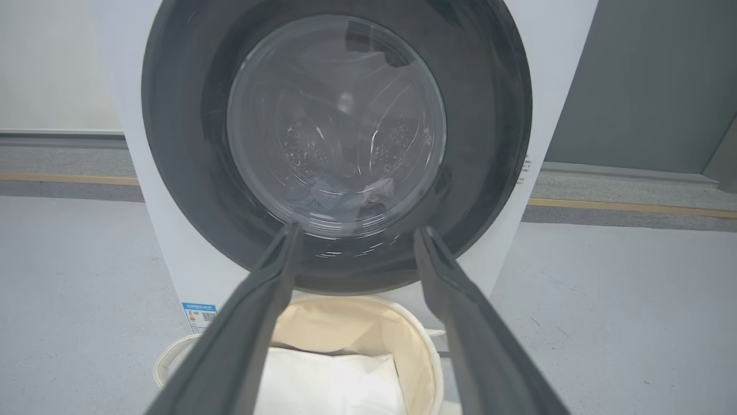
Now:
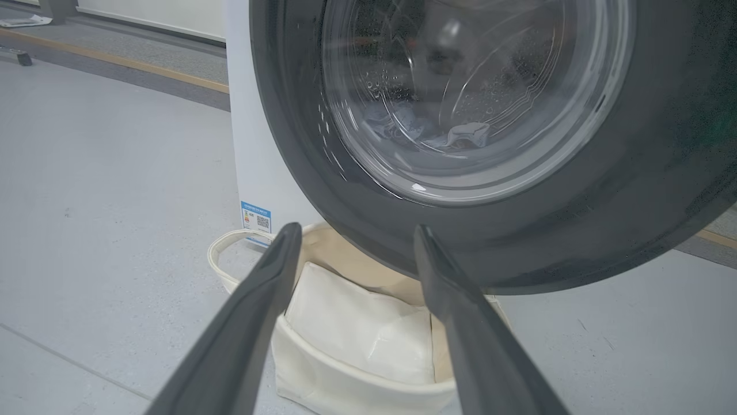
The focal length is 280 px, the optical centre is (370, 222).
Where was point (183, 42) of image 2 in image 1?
[97, 143]
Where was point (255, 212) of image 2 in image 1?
[199, 309]
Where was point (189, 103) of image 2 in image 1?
[113, 204]
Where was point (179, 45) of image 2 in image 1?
[94, 147]
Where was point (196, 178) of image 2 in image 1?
[132, 284]
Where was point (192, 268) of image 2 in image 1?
[144, 386]
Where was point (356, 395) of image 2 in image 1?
out of view
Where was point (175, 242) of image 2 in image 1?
[121, 362]
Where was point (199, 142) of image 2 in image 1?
[130, 243]
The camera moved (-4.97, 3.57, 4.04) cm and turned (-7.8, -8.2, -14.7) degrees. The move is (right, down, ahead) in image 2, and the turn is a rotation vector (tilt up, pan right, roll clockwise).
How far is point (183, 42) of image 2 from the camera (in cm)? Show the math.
Same point in image 1: (97, 143)
Lens distortion: too large to triangulate
Depth by eye ~ 153.6 cm
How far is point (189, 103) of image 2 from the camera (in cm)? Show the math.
Same point in image 1: (113, 204)
Lens distortion: too large to triangulate
Depth by eye ~ 125.3 cm
